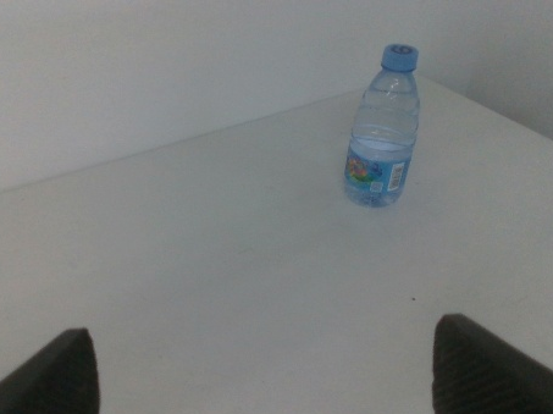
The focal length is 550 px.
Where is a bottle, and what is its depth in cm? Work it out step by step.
Position in the image: (381, 145)
Opposite edges: (356, 118), (415, 133)
Size in the image = √((415 - 356)² + (133 - 118)²) = 61 px
Actual size ≈ 5.9 cm
Depth = focal length × actual size / size in the image = 550 × 5.9 / 61 = 53.2 cm
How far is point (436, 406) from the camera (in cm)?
12.0
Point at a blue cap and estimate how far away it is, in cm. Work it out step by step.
Position in the image: (401, 54)
Opposite edges: (384, 54), (416, 61)
Size in the image = √((416 - 384)² + (61 - 54)²) = 33 px
Actual size ≈ 3.0 cm
Depth = focal length × actual size / size in the image = 550 × 3.0 / 33 = 50.0 cm
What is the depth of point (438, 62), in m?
0.889
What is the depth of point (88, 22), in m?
0.550
